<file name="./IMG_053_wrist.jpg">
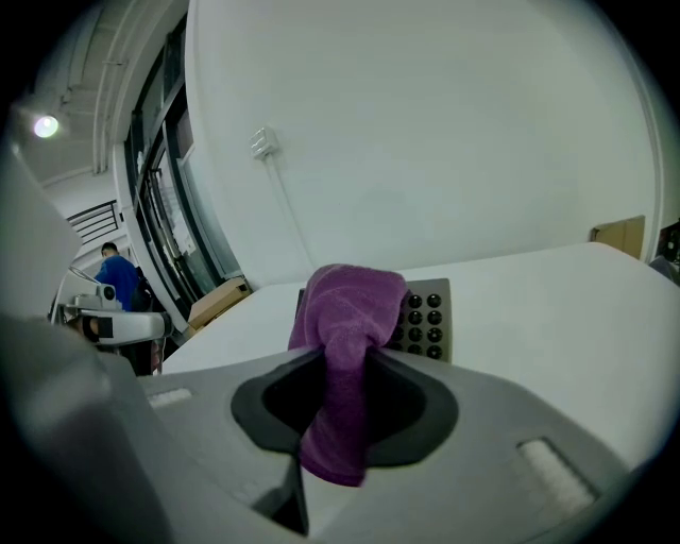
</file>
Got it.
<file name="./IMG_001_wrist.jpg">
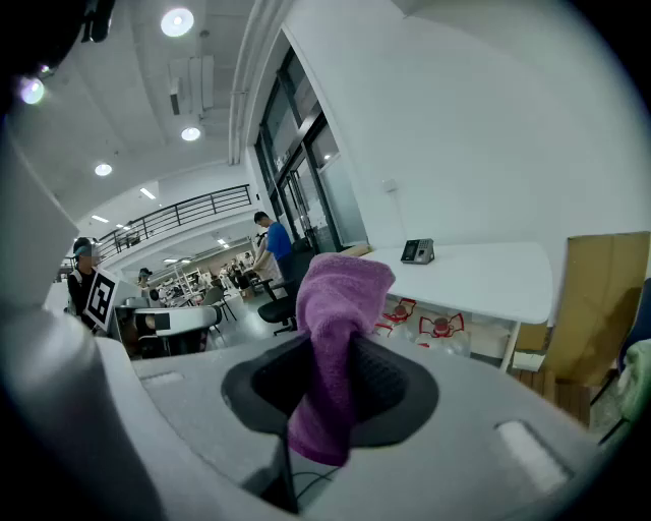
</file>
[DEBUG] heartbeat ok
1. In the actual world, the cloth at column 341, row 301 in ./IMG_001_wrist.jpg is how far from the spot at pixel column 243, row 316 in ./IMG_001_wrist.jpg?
353 centimetres
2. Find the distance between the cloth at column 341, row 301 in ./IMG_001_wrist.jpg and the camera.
10 centimetres
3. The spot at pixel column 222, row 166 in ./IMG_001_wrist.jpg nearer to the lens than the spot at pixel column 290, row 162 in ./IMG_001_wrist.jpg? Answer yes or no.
No
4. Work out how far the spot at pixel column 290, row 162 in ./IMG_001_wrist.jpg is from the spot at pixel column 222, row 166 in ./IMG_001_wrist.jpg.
386 centimetres
